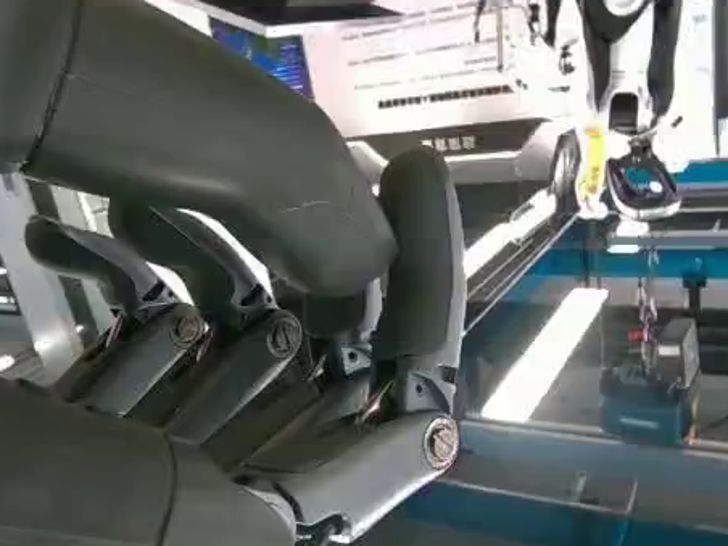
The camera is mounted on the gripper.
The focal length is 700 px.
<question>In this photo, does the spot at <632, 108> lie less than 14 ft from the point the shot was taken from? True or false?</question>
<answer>true</answer>
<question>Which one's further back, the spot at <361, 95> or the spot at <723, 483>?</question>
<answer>the spot at <361, 95></answer>
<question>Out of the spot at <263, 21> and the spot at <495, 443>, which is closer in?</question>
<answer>the spot at <263, 21></answer>
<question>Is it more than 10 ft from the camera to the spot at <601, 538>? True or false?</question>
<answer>false</answer>
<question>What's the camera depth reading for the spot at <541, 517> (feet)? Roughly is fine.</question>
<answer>approximately 7 ft</answer>
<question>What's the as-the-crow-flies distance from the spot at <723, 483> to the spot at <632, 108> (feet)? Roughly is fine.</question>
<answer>approximately 4 ft</answer>
